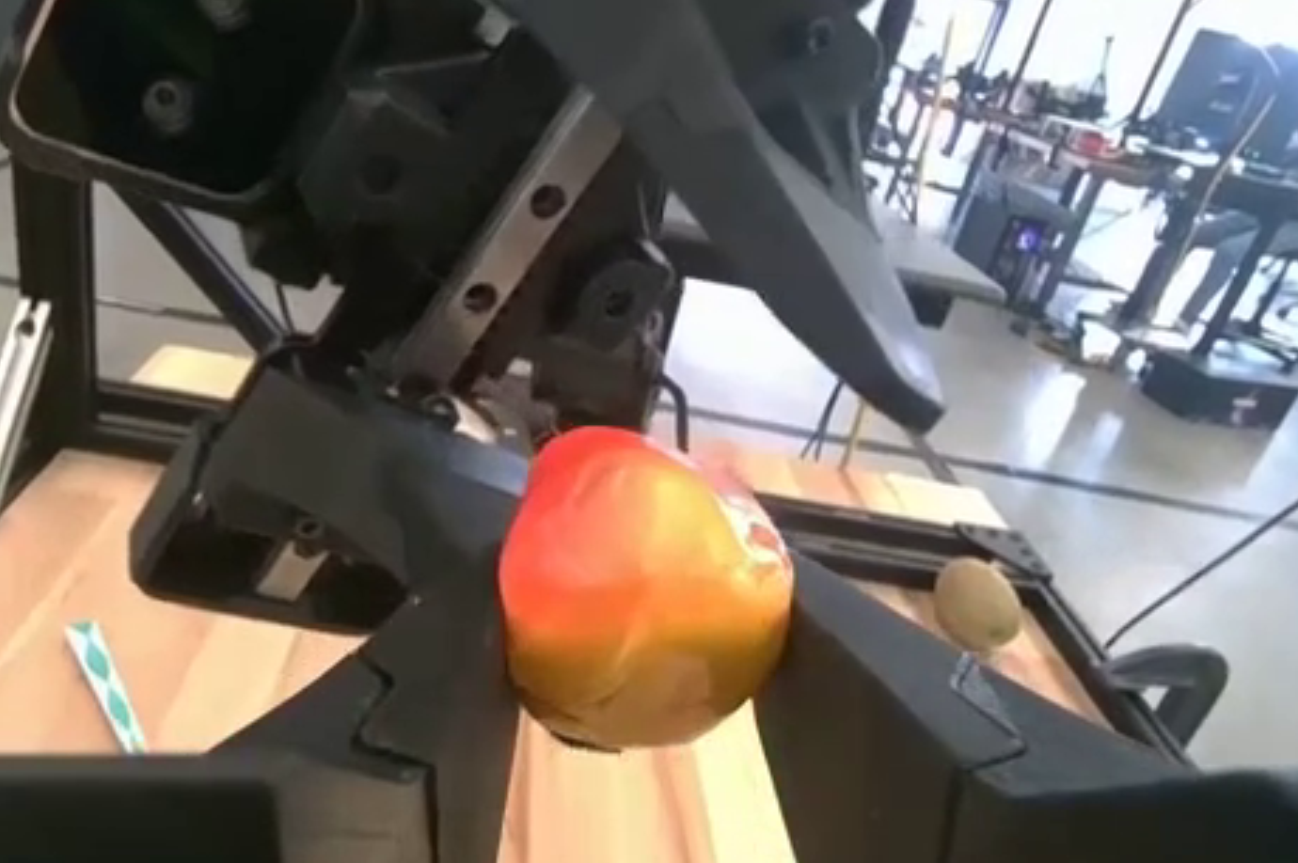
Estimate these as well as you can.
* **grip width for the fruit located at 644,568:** 2.8 centimetres
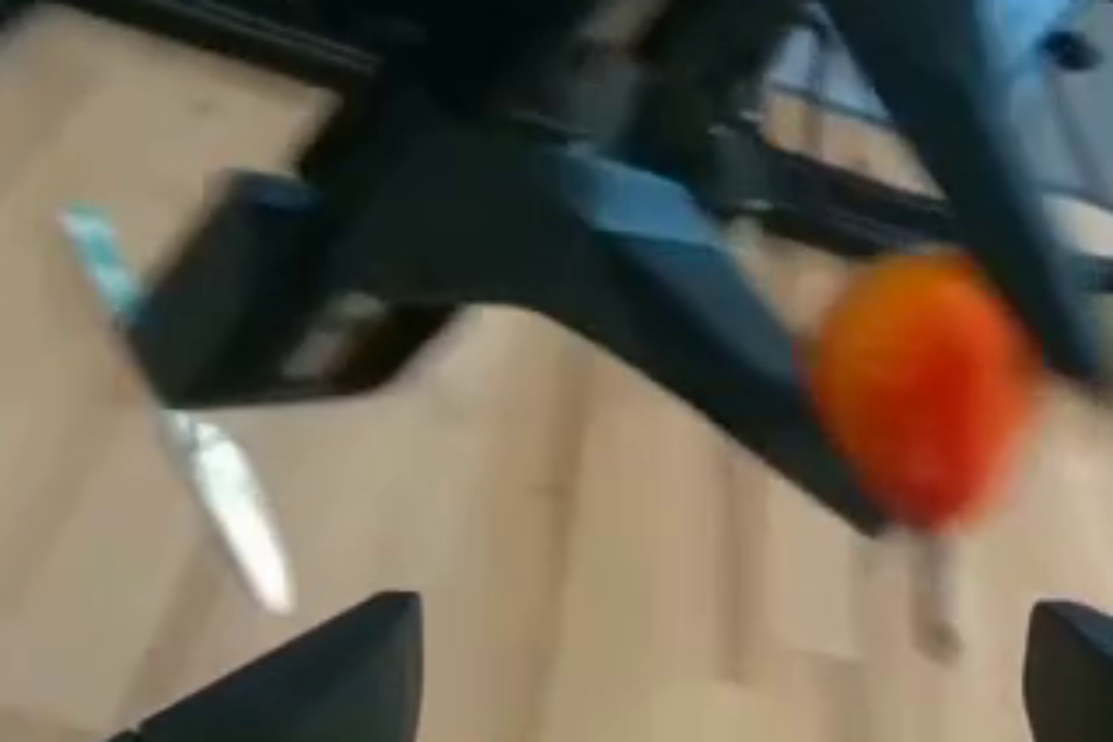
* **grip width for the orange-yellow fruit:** 2.5 centimetres
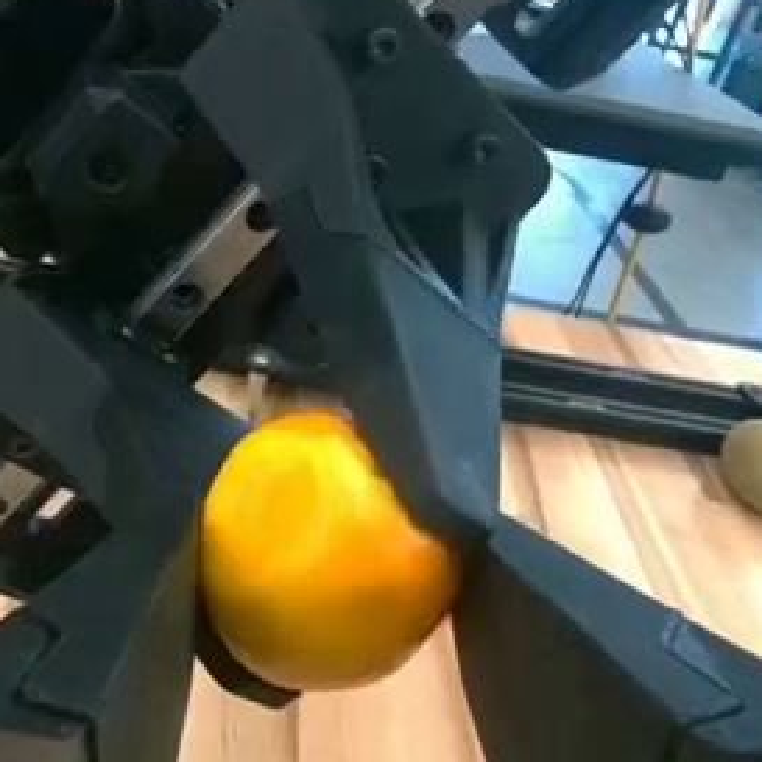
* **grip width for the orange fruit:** 2.4 centimetres
